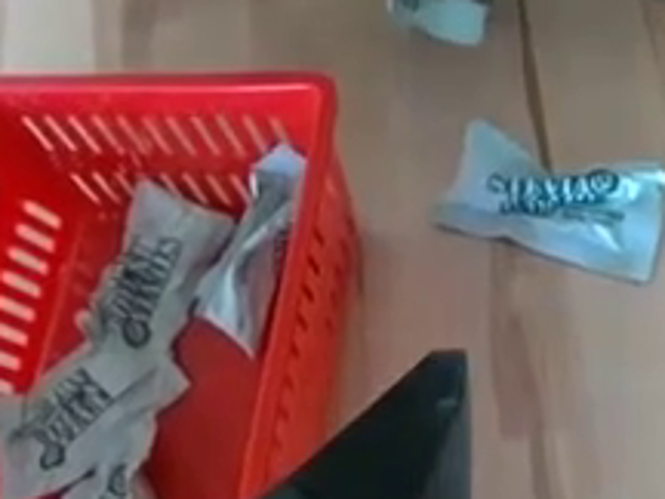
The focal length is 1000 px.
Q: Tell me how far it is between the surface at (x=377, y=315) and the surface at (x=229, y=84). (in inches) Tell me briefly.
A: Roughly 2.8 inches in a straight line.
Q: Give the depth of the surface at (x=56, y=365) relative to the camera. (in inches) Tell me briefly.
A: It's about 11.2 inches away.
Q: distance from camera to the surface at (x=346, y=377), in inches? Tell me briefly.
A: Looks like 10.4 inches.
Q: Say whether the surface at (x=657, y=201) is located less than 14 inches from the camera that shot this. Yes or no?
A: Yes.
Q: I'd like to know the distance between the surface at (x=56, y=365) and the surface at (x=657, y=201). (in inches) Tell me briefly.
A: I'd say 6.5 inches.
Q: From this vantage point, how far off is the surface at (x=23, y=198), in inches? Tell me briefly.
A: The surface at (x=23, y=198) sits about 11.5 inches away.
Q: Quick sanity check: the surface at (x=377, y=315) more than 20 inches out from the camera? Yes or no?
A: No.
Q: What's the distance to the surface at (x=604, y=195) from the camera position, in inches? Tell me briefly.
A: 9.9 inches, roughly.
